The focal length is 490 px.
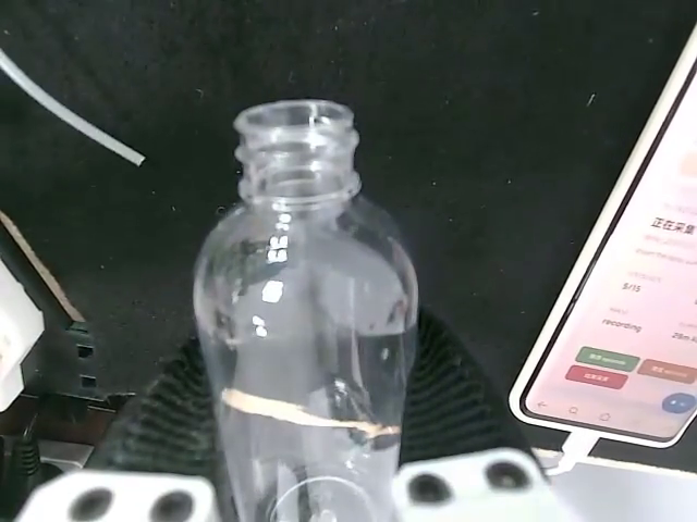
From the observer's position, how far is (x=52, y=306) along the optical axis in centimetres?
21.1

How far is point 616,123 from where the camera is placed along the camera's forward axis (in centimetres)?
16.0

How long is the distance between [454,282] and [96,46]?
5.81 inches

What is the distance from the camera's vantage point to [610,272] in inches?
7.04

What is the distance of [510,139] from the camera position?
0.165 meters

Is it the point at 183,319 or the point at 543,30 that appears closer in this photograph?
the point at 543,30

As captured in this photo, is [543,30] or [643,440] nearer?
[543,30]

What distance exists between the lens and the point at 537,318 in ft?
0.647

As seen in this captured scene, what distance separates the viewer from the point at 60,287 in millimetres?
205

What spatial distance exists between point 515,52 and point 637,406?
152mm

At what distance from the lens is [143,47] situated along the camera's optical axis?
0.156m

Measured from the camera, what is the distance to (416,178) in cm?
17.3

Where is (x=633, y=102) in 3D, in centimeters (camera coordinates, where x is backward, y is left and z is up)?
(-15.7, -9.2, 4.9)

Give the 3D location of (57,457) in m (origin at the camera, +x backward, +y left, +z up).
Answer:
(-0.321, 0.185, -0.130)

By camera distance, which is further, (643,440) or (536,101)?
(643,440)

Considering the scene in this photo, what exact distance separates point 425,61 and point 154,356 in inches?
6.48

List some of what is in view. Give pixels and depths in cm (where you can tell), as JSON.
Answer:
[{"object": "phone", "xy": [632, 315], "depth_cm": 18.5}, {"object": "uncapped bottle", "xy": [304, 326]}]

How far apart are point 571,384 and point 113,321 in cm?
19.2
